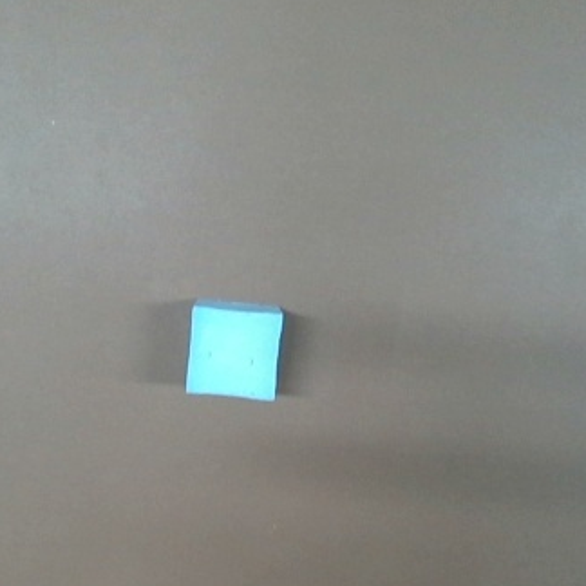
what is distance of the blue block at (236, 339) to the camera
Answer in inches. No need to be exact. Digits only. 19
What gripper opening do I need for the blue block at (236, 339) (inches)? No need to be exact. Digits only. 2
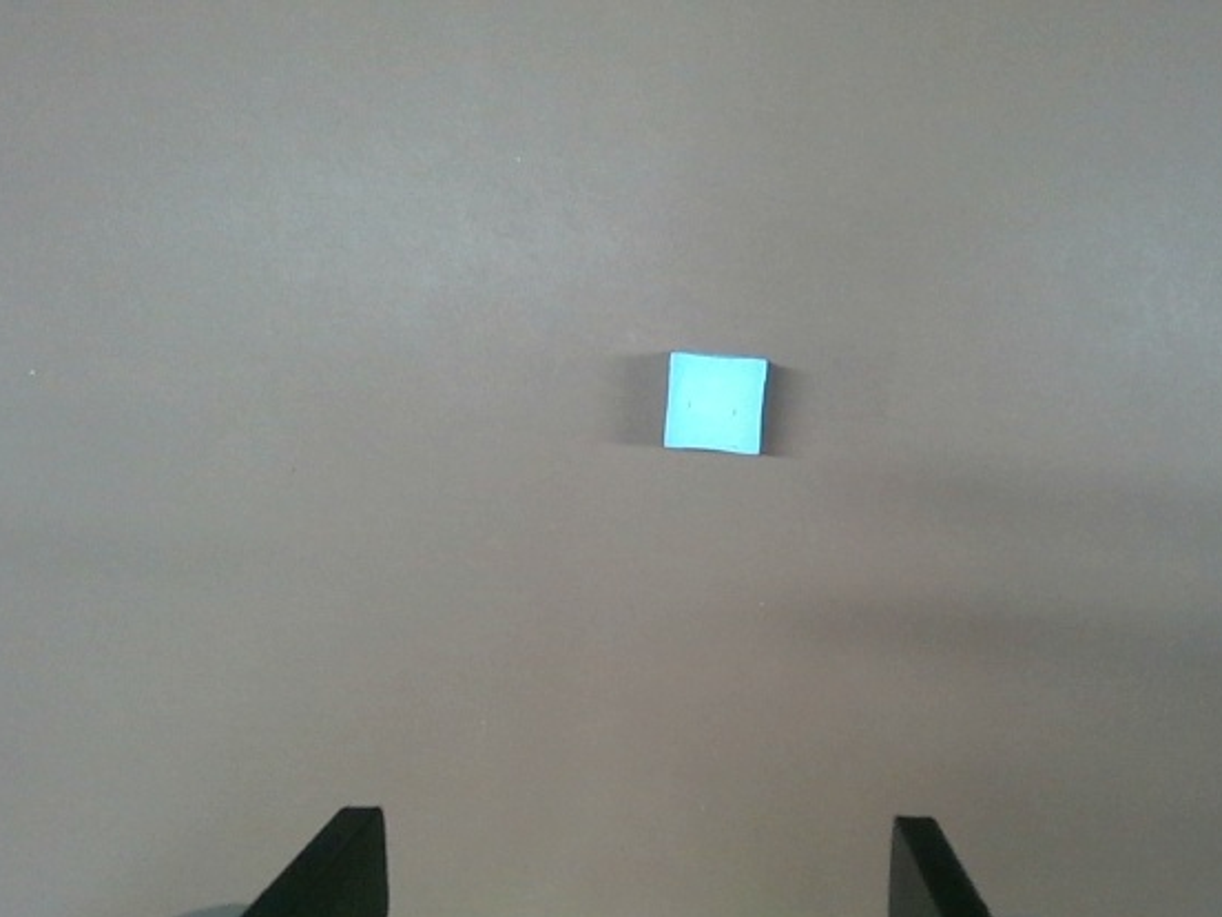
what is distance of the blue block at (713, 388) to the camera
Answer in inches. No need to be exact. Digits only. 21
